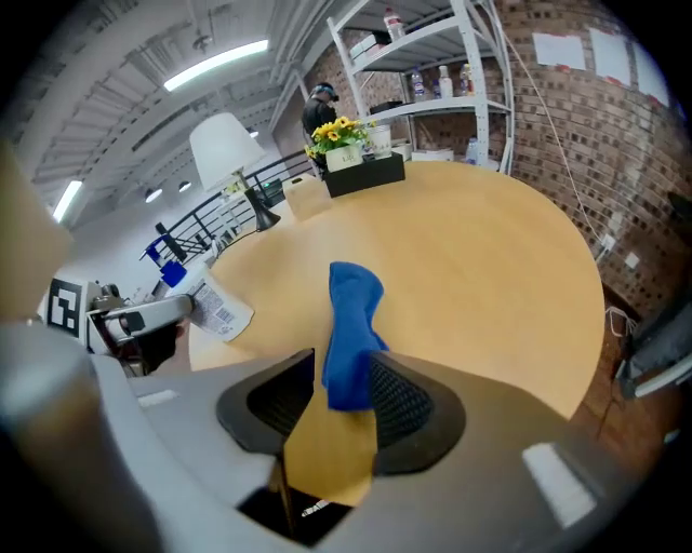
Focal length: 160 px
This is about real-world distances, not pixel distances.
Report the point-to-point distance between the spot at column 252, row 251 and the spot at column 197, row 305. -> 27.5 centimetres
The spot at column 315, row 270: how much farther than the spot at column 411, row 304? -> 9.6 centimetres
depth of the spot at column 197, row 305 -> 16.5 centimetres
